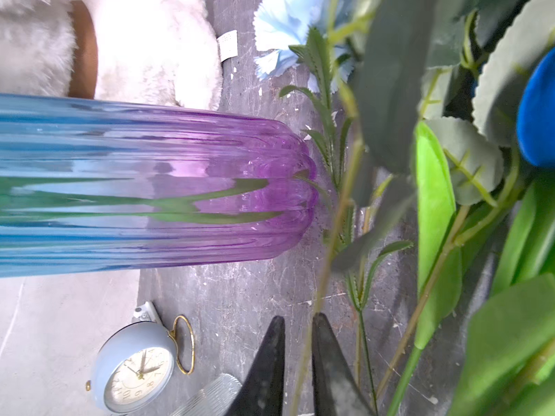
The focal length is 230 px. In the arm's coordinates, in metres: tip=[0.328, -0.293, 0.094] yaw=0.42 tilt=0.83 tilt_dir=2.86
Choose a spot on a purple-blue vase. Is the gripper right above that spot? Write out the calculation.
Purple-blue vase: at (145, 180)
Spot straight below the gripper: (375, 281)
Gap right in the picture ≈ -0.062 m
Gap up in the picture ≈ 0.058 m
Picture right, in the arm's axes = (cos(yaw), sin(yaw)) = (cos(0.42), sin(0.42)) = (0.913, 0.408)
Picture up, in the arm's axes = (-sin(yaw), cos(yaw)) = (-0.408, 0.913)
Move = gap right × picture right + gap up × picture up = -0.062 × (0.913, 0.408) + 0.058 × (-0.408, 0.913) = (-0.080, 0.028) m
Target = tip + move = (0.328, -0.293) + (-0.080, 0.028) = (0.248, -0.265) m
Length of the move = √((-0.080)² + 0.028²) = 0.085 m
Lined up (within 0.02 m)? 0.085 ≥ 0.02, so no
